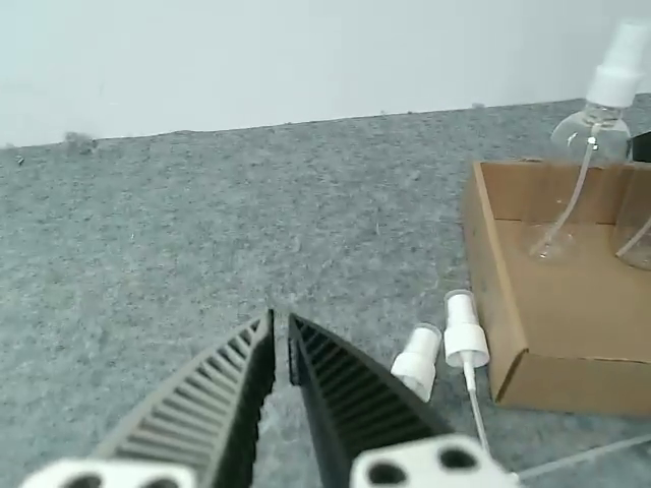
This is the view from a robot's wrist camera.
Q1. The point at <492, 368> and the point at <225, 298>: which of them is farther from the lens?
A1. The point at <225, 298>

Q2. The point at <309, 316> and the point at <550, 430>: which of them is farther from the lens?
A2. The point at <309, 316>

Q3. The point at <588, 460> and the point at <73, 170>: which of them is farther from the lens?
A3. The point at <73, 170>

